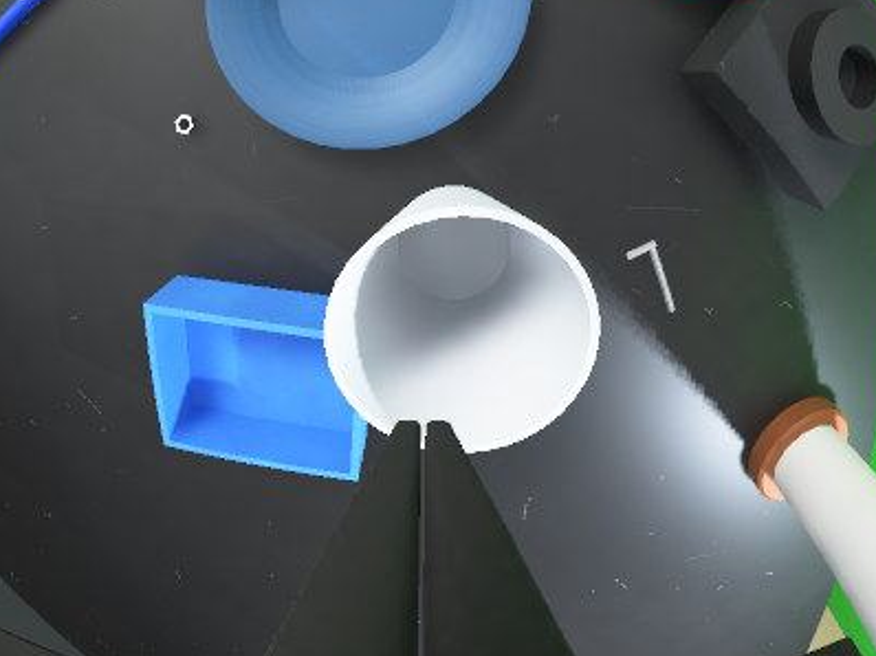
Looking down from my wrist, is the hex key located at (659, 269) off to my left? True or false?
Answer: False.
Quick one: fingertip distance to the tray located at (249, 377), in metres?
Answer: 0.238
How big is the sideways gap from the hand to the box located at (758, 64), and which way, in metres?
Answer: 0.155 right
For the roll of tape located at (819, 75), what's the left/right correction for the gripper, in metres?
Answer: 0.179 right
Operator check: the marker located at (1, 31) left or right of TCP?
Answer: left
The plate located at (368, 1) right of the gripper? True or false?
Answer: False.
